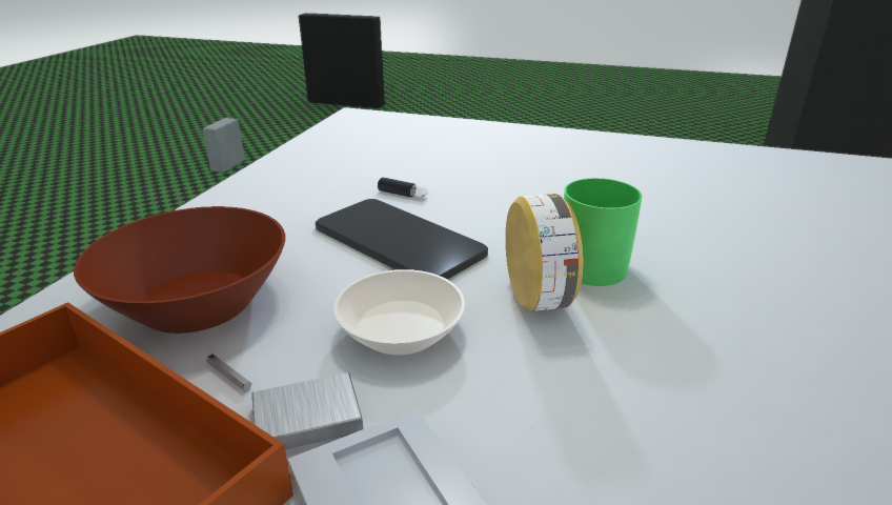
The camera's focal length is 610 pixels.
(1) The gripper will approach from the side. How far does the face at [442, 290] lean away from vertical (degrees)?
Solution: 33
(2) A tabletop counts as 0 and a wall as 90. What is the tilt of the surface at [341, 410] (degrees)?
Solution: 0
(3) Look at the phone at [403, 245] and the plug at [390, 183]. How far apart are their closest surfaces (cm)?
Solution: 3
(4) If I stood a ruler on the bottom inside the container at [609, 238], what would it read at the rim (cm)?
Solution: 7
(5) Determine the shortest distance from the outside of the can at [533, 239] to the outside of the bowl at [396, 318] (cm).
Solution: 5
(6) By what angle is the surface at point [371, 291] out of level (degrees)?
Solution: 53
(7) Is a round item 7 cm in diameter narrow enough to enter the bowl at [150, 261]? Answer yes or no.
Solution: Yes.
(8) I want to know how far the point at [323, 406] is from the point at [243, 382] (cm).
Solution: 6
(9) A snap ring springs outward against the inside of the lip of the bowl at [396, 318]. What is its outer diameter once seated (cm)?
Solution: 9
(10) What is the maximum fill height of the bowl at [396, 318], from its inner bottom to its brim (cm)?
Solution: 2
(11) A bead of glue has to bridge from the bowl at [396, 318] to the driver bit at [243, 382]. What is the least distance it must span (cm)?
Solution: 7
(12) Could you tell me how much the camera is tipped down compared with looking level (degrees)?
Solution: 29
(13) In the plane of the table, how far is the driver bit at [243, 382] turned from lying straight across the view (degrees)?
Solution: 41
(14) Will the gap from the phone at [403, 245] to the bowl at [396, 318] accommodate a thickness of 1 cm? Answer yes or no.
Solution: Yes.
